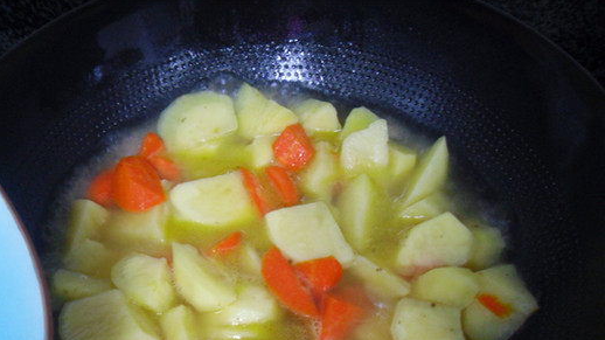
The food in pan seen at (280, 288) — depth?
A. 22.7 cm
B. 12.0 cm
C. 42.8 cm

C. 42.8 cm

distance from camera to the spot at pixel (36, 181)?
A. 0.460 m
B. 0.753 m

A. 0.460 m

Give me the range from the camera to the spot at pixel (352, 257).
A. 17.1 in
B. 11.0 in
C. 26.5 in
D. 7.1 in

A. 17.1 in

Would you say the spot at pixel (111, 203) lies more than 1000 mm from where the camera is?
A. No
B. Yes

A. No

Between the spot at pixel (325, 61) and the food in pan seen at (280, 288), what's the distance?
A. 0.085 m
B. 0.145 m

B. 0.145 m

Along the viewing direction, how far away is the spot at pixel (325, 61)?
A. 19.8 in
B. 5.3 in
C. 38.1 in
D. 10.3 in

A. 19.8 in

